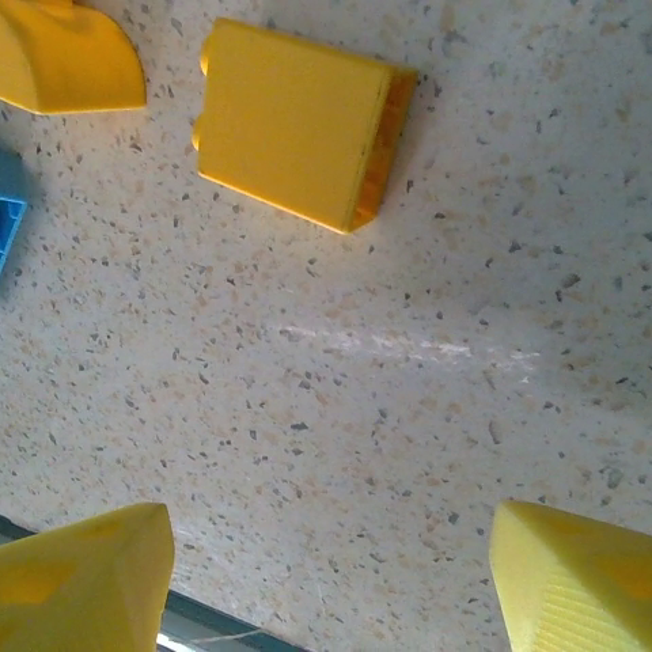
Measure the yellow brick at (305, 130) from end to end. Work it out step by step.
Real span ≈ 4.1 cm
Edges: (204, 103), (395, 155)
Apparent span = √((395 - 204)² + (155 - 103)²) = 198 px
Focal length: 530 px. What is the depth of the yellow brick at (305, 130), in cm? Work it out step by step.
Depth = focal length · real span / apparent span = 530 · 4.1 / 198 = 11.0 cm
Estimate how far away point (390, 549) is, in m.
0.154
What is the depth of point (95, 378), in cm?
18.8
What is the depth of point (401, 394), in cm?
13.3
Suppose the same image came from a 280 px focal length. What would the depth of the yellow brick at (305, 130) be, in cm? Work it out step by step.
Depth = focal length · real span / apparent span = 280 · 4.1 / 198 = 5.8 cm
